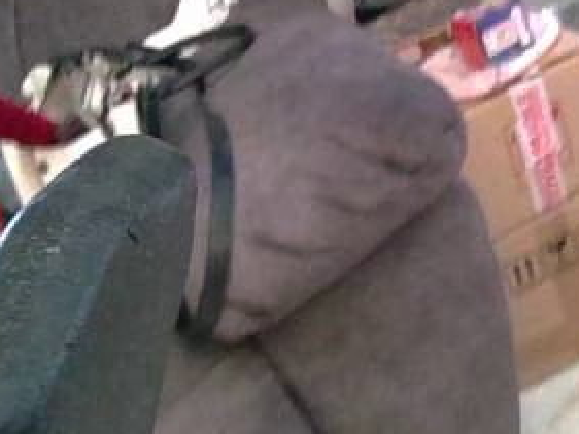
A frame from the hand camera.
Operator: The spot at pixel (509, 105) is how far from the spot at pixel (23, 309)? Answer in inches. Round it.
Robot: It comes to 36 inches.
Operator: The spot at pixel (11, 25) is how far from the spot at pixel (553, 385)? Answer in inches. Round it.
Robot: It comes to 33 inches.
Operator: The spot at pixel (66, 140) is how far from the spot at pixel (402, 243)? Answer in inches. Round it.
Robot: It comes to 13 inches.
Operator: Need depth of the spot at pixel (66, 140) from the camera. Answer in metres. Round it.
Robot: Close to 0.79 metres.
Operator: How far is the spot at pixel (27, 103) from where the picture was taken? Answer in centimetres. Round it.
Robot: Close to 96 centimetres.
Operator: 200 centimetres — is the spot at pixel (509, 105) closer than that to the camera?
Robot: Yes.
